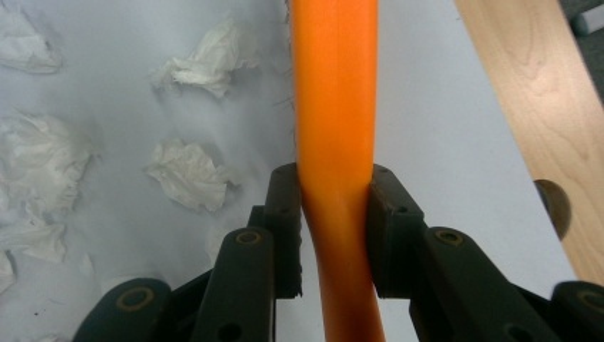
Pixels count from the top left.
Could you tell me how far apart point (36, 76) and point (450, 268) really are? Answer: 18.1cm.
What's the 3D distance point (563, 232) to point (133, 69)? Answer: 29.9cm.
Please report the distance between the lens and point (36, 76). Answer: 14.0cm.
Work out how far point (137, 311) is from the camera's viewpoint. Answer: 5.4cm.
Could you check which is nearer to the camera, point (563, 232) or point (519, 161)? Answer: Point (519, 161).
